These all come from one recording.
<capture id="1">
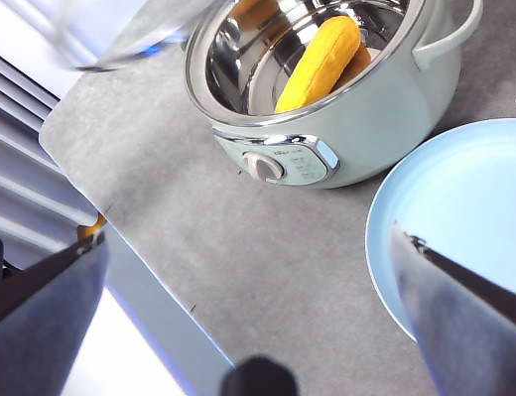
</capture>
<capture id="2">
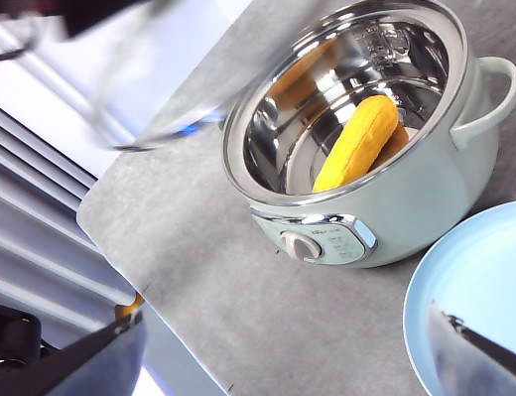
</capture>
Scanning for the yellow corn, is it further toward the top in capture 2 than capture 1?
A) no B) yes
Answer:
A) no
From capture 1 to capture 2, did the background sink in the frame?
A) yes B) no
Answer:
A) yes
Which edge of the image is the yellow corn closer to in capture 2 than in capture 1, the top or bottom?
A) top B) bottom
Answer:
B) bottom
